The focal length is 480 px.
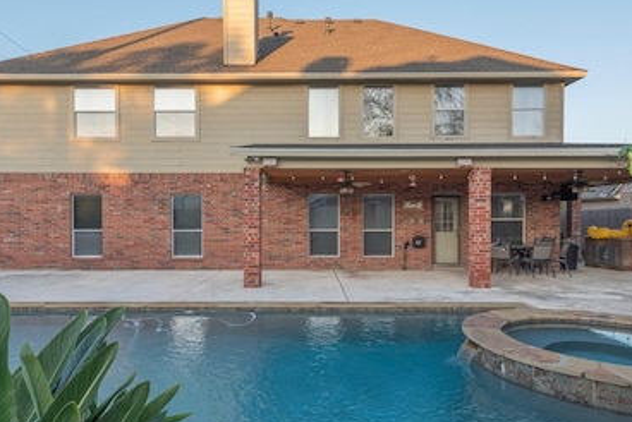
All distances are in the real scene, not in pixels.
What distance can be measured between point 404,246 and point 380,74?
4540 mm

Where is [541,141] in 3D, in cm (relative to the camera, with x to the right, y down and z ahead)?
(580, -180, 1256)

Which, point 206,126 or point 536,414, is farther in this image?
point 206,126

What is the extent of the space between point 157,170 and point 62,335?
11.7m

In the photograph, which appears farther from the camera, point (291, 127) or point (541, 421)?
point (291, 127)

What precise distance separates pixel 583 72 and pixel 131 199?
12.0 m

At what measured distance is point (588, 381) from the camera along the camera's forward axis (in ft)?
14.6

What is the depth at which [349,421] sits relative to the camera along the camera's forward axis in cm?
439

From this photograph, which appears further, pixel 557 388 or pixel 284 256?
pixel 284 256

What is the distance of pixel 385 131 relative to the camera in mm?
12932

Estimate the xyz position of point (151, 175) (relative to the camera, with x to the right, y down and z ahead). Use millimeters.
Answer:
(-4388, -948, 12940)

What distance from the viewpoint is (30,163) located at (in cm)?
1292

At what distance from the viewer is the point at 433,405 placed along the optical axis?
4728 millimetres

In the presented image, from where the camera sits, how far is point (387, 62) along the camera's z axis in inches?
517

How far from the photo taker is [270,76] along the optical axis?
12457 mm

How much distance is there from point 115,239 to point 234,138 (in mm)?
4178

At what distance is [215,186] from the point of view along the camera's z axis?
1292cm

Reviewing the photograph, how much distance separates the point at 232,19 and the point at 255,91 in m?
2.05

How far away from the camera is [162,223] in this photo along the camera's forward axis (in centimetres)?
1293

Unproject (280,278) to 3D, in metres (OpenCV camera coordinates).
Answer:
(-0.82, 1.56, 11.20)

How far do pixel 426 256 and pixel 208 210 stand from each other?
599cm
